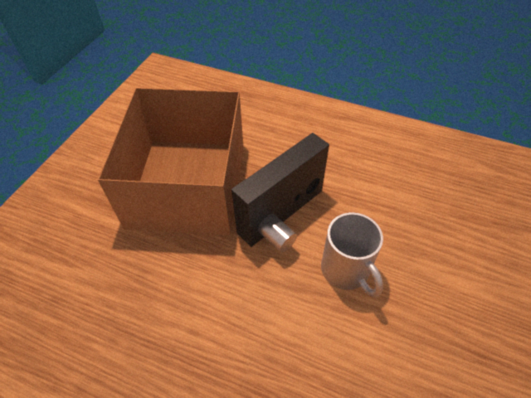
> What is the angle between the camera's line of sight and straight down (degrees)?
~37°.
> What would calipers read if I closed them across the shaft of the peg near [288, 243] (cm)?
~4 centimetres.
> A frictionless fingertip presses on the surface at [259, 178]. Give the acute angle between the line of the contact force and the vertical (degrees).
~0°.
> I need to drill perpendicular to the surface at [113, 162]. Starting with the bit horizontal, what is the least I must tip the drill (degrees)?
~0°.
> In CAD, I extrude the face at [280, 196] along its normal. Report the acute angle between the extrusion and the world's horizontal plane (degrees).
~0°.
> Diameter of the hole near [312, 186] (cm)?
~3 centimetres.
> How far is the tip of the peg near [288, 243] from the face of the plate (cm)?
~5 centimetres.
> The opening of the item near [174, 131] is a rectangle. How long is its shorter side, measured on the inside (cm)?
~18 centimetres.
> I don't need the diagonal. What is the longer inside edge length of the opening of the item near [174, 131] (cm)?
~20 centimetres.
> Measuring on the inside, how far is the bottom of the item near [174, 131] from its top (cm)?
~13 centimetres.
